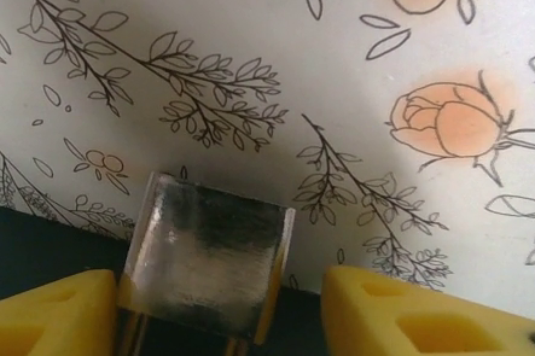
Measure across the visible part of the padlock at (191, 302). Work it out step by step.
Actual span ~ 2.7 cm
Edges: (119, 283), (270, 324)
Span in pixels = sqrt((270 - 119)**2 + (324 - 283)**2) = 156 px
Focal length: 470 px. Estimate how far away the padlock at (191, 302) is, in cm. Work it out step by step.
Depth = focal length * actual span / span in pixels = 470 * 2.7 / 156 = 8.1 cm
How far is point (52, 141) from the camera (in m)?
0.105
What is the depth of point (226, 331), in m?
0.078
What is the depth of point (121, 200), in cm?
11.3
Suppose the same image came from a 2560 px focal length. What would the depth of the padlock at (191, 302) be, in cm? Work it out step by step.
Depth = focal length * actual span / span in pixels = 2560 * 2.7 / 156 = 44.3 cm
